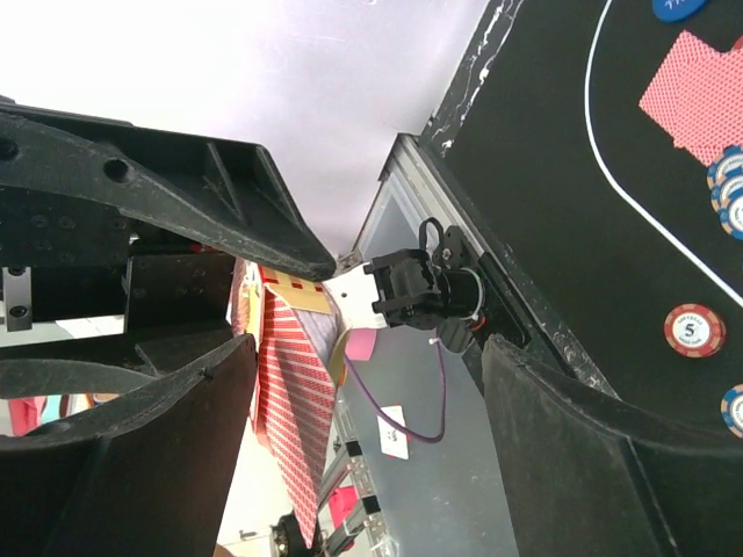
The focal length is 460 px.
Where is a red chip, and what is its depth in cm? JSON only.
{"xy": [694, 331], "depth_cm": 34.2}
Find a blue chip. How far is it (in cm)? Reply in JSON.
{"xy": [715, 171], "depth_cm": 33.4}
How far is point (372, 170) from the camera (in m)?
0.784
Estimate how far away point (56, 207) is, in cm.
16.9
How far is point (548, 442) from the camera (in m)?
0.092
